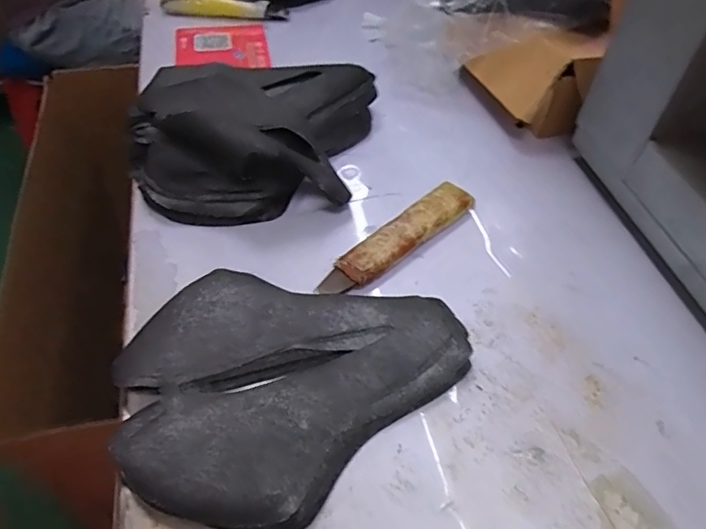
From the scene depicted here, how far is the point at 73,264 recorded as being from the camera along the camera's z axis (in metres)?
1.420

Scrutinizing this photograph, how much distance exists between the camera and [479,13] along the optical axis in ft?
1.904

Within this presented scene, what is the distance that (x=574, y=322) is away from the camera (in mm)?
452

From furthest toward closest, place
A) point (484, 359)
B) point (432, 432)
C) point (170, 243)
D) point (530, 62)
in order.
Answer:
point (530, 62) → point (170, 243) → point (484, 359) → point (432, 432)

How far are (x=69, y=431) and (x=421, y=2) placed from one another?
2.104 feet

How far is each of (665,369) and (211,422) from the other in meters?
0.354

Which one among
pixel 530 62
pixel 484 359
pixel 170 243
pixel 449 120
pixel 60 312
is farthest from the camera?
pixel 60 312

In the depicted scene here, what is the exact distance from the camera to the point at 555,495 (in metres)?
0.360

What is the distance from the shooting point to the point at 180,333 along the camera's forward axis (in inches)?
15.69

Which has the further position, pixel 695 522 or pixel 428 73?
pixel 428 73

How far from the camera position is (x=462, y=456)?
1.233ft

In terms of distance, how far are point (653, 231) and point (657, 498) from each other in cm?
22.9

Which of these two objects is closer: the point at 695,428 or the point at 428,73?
the point at 695,428

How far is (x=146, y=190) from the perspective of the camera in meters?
0.497

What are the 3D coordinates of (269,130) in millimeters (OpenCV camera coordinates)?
(-80, -128, 508)

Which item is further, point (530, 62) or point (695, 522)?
point (530, 62)

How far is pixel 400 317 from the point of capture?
0.423 metres

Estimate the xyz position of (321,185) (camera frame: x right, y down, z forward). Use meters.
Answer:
(-0.028, -0.071, 0.478)

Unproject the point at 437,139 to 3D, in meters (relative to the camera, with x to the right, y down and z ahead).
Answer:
(0.106, -0.157, 0.667)

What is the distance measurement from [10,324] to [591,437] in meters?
1.489

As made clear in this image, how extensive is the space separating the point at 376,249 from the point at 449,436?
0.171 meters

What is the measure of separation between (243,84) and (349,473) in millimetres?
412

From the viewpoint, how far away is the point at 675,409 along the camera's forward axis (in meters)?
0.405
